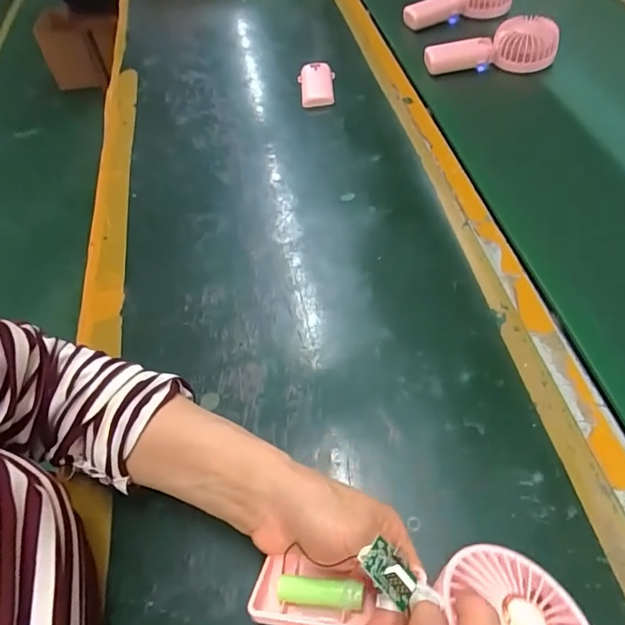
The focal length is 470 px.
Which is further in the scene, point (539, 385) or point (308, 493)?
point (539, 385)

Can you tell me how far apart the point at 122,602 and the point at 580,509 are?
0.32 meters

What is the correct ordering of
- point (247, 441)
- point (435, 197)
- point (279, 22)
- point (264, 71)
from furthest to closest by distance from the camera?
point (279, 22), point (264, 71), point (435, 197), point (247, 441)

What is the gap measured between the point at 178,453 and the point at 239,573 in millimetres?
98

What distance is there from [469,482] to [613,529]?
9.4 centimetres

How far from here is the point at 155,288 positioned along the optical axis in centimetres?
48.8

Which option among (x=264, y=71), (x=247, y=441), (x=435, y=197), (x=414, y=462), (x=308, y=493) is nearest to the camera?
(x=308, y=493)

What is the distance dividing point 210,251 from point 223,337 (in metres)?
0.11

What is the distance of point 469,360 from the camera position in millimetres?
395

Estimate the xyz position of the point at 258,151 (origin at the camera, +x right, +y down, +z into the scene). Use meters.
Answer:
(-0.068, -0.204, 0.604)

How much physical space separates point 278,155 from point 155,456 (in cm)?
41.0

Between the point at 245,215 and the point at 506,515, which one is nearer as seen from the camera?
the point at 506,515

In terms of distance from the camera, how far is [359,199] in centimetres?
53.2

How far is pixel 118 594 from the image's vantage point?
0.33 m

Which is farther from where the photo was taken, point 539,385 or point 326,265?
point 326,265

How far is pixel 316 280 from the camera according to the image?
0.47 meters

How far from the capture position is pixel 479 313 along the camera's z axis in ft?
1.39

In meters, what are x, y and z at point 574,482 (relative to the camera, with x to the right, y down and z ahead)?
(0.186, 0.121, 0.323)

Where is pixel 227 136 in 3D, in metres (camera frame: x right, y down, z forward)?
(-0.111, -0.230, 0.625)

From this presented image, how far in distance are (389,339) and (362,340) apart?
2.4cm

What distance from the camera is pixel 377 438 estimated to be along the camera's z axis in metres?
0.36

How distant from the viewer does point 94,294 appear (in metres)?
0.49

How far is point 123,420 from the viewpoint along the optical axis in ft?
1.06
